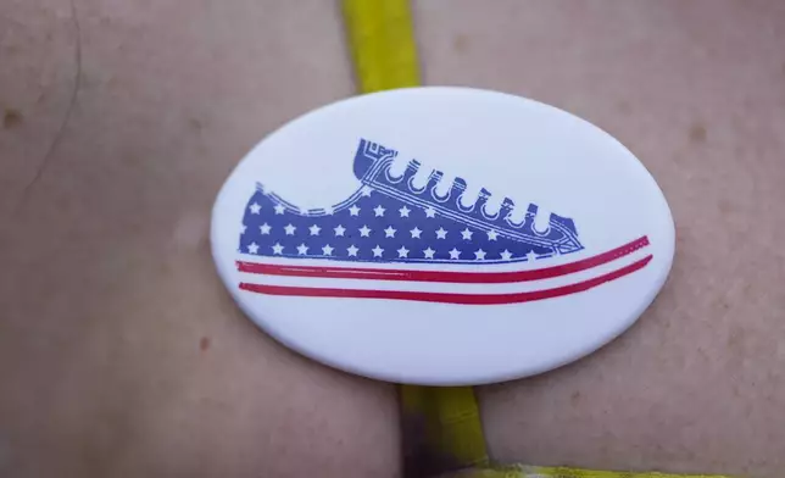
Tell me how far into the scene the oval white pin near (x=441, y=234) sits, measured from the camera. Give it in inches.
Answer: 7.2
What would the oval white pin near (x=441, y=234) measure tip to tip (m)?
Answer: 0.069
